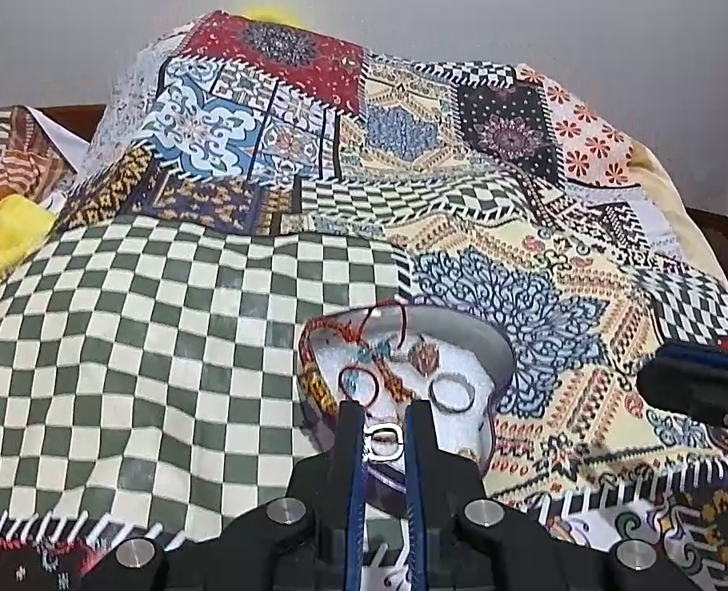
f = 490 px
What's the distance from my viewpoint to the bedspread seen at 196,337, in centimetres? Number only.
23
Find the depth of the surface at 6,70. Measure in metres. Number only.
1.12
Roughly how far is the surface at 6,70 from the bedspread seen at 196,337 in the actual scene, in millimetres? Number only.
1548
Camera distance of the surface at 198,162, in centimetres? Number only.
41
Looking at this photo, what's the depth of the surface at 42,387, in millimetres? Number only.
191
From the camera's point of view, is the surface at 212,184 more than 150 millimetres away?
yes
